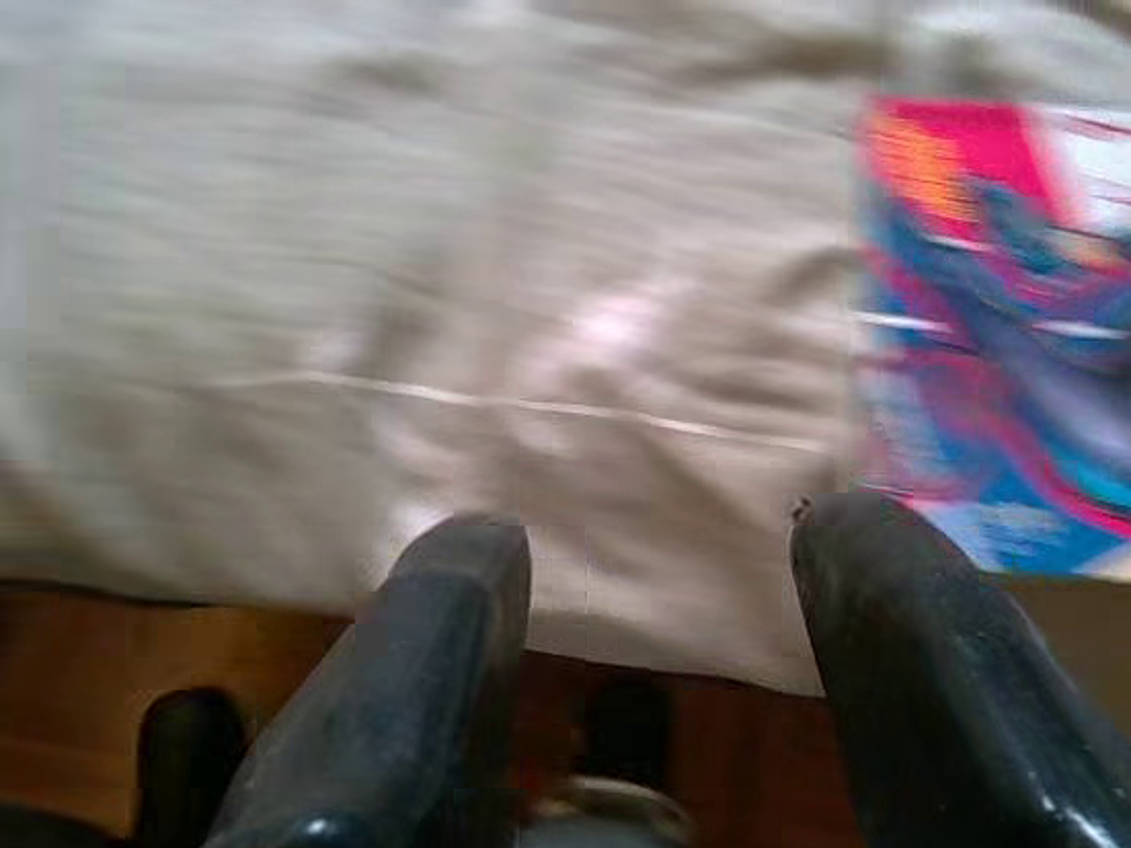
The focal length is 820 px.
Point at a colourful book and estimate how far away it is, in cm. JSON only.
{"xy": [1082, 339], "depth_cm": 23.5}
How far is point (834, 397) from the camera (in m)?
0.250
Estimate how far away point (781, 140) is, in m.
0.249
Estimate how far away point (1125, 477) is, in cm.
23.4
